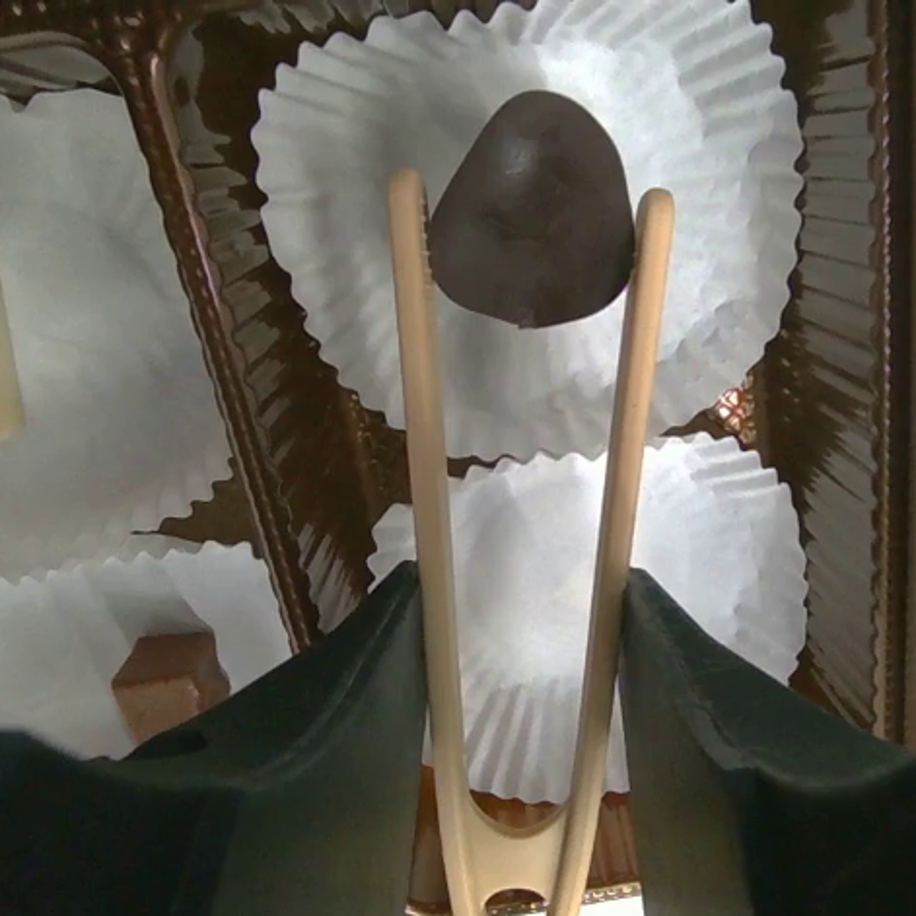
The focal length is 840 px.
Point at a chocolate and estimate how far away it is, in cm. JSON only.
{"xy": [533, 214], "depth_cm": 11.9}
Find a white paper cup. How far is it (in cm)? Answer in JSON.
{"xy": [24, 176], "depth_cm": 14.2}
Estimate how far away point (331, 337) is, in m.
0.14
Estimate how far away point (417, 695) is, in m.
0.12
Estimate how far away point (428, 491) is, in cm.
12.8
